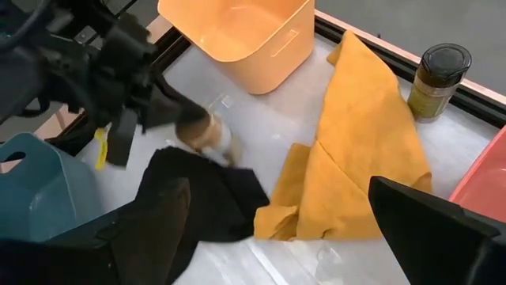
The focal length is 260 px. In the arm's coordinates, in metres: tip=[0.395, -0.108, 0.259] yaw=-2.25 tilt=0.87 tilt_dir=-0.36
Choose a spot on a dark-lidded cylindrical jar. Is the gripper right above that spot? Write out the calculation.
Dark-lidded cylindrical jar: pixel (437, 81)
Where the gripper would land: (333, 239)
Error right in the image: about 0.133 m
Error up in the image: about 0.149 m
Image right, in the arm's axes = (cos(yaw), sin(yaw)) = (cos(-2.25), sin(-2.25)) = (-0.628, -0.778)
Image up, in the arm's axes = (-sin(yaw), cos(yaw)) = (0.778, -0.628)
Move = error right * image right + error up * image up = 0.133 * (-0.628, -0.778) + 0.149 * (0.778, -0.628) = (0.032, -0.197) m
Target = tip + move = (0.395, -0.108) + (0.032, -0.197) = (0.427, -0.305) m
Length of the move = sqrt(0.032^2 + (-0.197)^2) = 0.200 m
Lined up (within 0.02 m)? 0.200 >= 0.02, so no
